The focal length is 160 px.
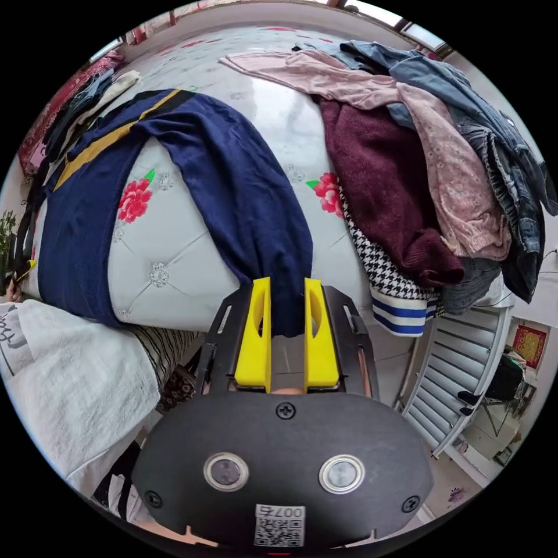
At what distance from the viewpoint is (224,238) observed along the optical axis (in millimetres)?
200

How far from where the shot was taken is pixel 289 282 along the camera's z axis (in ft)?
0.692

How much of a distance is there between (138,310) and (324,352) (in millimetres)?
285

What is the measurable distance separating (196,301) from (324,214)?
0.729 ft

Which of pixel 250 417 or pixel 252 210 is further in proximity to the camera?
pixel 252 210

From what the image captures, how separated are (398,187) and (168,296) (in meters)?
0.383

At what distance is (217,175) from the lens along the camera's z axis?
0.199 meters

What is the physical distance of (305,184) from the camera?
0.218 metres

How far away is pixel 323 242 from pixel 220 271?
14.9cm

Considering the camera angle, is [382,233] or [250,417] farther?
[382,233]

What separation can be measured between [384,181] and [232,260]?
9.92 inches

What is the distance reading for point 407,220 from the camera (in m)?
0.184

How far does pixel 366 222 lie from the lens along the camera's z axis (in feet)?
0.673

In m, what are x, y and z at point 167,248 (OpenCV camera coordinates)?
(-0.161, -0.053, 0.199)

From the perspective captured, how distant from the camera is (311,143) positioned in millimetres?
213

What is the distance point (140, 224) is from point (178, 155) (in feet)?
0.423

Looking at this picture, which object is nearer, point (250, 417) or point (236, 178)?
point (250, 417)

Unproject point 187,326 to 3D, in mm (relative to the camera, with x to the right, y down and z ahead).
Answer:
(-140, 63, 220)

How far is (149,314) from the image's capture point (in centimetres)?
20.8

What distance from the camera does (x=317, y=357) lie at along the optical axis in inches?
2.64

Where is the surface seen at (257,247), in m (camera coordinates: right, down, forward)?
(-0.028, -0.048, 0.206)
